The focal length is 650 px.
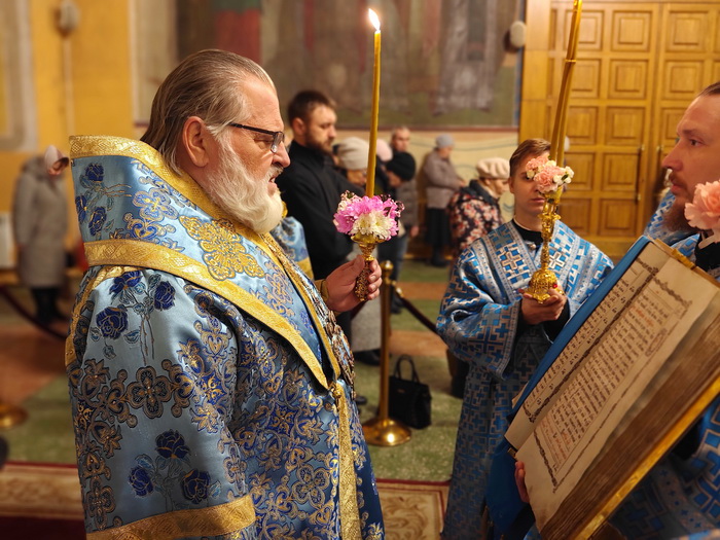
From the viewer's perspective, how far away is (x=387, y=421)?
3.81m

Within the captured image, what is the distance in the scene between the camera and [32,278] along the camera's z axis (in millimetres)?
5070

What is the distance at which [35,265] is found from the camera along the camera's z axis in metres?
5.01

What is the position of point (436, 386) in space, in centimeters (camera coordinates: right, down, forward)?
(54, 82, 459)

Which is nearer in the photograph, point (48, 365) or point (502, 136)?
point (48, 365)

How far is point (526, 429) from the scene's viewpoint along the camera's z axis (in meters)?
1.32

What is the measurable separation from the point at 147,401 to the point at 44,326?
3.49m

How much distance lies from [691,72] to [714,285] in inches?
273

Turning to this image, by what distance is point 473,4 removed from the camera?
26.2 feet

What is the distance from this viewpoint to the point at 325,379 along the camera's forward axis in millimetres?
1470

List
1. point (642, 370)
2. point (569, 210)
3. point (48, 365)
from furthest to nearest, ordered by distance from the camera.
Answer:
point (569, 210)
point (48, 365)
point (642, 370)

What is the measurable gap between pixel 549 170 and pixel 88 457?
1.17 meters

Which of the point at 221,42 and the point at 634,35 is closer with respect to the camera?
the point at 634,35

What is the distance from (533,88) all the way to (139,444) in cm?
720

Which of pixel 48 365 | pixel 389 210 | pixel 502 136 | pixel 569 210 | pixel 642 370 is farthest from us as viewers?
pixel 502 136

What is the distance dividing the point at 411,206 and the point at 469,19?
97.6 inches

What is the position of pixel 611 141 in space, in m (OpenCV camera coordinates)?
(2.58, -1.32, 6.71)

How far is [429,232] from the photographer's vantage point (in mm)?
8531

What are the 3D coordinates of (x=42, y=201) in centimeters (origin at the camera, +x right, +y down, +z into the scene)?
(-243, -53, 502)

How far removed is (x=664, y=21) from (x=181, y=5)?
5953 mm

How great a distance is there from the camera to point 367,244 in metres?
1.55

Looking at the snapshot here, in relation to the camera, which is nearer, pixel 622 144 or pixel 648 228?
pixel 648 228

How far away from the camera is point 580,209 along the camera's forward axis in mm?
6539
